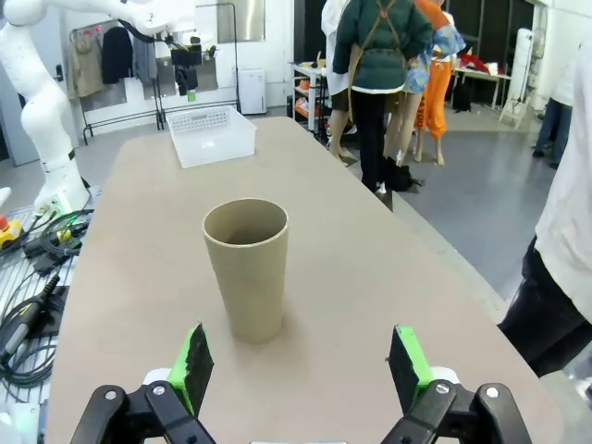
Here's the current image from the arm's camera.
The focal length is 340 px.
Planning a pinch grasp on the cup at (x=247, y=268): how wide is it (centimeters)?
7.2
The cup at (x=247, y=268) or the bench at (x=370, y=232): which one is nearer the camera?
cup
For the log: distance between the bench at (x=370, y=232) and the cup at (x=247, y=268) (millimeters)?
321
